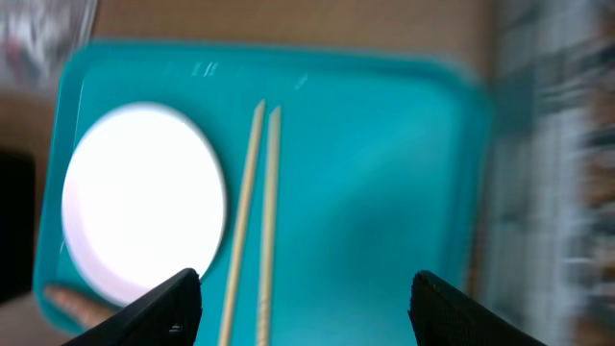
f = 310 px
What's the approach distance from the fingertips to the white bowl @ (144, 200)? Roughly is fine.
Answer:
0.20 meters.
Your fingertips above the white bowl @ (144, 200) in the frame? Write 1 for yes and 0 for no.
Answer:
0.
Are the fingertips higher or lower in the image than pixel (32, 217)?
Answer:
Lower.
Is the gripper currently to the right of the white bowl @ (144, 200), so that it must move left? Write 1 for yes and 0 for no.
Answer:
1
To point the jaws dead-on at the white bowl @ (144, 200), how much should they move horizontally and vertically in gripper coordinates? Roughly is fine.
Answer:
0.16 meters to the left; 0.09 meters down.
